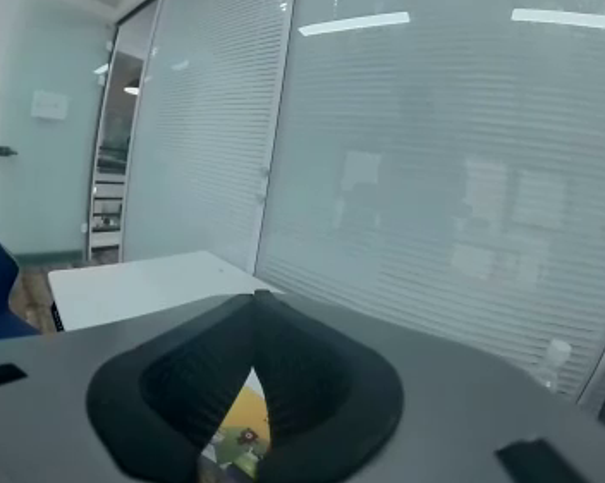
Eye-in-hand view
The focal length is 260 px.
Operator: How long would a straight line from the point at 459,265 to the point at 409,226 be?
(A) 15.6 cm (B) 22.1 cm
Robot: A
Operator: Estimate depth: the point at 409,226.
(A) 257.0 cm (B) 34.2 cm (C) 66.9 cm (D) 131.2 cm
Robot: C
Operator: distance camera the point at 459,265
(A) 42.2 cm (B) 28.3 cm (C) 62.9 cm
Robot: C
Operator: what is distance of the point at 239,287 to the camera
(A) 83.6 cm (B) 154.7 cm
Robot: A
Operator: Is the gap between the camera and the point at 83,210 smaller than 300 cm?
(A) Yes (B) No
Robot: A
